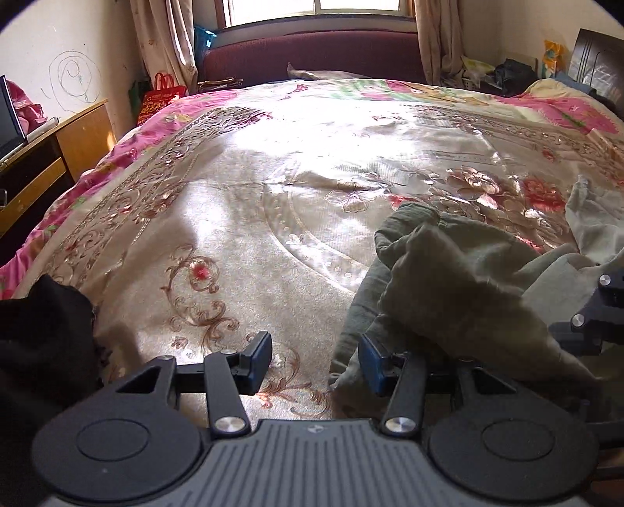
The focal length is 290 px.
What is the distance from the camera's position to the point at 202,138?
0.531 meters

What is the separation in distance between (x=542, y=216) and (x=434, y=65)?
6.403 feet

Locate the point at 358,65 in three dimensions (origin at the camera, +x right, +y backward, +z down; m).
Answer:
(0.298, -1.615, -1.412)

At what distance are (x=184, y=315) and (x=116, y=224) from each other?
0.240 meters

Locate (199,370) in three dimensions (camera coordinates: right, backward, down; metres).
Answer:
(-0.040, -0.092, 0.034)

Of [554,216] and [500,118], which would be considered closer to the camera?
[554,216]

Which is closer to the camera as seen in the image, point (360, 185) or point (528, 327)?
point (528, 327)

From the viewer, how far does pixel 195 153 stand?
45.2 cm

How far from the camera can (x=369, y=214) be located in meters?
0.277

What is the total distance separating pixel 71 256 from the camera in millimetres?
291

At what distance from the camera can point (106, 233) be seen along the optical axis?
1.049 ft

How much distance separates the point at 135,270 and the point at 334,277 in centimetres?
19.0

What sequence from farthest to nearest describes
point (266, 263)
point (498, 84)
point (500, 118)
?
1. point (498, 84)
2. point (500, 118)
3. point (266, 263)

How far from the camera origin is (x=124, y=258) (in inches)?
10.43

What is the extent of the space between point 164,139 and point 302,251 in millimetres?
587

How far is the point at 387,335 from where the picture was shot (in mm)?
145

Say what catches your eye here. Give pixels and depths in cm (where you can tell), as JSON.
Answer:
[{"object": "floral bedspread", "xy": [273, 195], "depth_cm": 30.8}, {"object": "black cloth", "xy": [42, 331]}, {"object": "grey-green pants", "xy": [448, 281]}, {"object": "red bag", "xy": [159, 98], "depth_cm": 158.9}, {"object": "wooden desk", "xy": [59, 155]}, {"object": "maroon bench", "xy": [312, 55], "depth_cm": 158.0}]

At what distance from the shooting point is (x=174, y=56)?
1.426 meters
